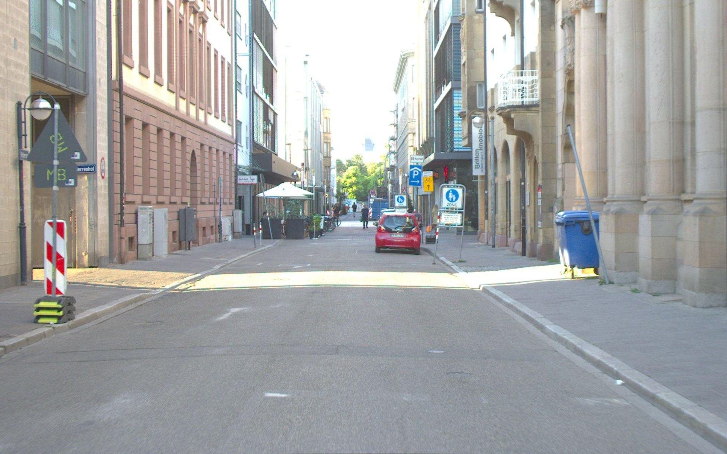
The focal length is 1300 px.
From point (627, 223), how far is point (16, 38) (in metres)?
11.7

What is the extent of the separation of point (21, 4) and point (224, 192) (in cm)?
3168

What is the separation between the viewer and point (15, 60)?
2372 cm

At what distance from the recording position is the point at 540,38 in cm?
3768

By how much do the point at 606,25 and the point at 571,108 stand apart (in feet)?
22.8

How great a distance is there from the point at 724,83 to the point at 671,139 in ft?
10.3

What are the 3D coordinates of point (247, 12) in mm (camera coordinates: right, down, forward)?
(-5751, -10568, 65590)

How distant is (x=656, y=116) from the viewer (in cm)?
2380

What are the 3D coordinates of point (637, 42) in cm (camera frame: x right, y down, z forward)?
(508, -328, 2381)

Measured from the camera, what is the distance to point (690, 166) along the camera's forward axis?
2081 cm

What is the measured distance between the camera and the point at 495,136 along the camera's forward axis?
50351 mm

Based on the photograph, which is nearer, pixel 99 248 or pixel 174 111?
pixel 99 248

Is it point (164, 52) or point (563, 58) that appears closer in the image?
point (563, 58)

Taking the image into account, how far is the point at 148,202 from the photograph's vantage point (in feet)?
122

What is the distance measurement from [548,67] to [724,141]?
63.4 ft

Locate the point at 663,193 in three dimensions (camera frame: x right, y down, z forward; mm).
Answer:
(5515, -524, 23641)

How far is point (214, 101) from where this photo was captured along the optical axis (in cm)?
5299

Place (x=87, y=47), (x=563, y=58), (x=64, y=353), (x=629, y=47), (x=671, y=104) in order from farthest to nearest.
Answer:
1. (x=563, y=58)
2. (x=87, y=47)
3. (x=629, y=47)
4. (x=671, y=104)
5. (x=64, y=353)

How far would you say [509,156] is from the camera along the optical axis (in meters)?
46.2

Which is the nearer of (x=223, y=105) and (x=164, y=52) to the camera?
(x=164, y=52)

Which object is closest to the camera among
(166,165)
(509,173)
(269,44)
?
(166,165)

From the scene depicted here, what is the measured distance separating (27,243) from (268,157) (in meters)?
49.7

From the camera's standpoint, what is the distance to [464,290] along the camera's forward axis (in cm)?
2553
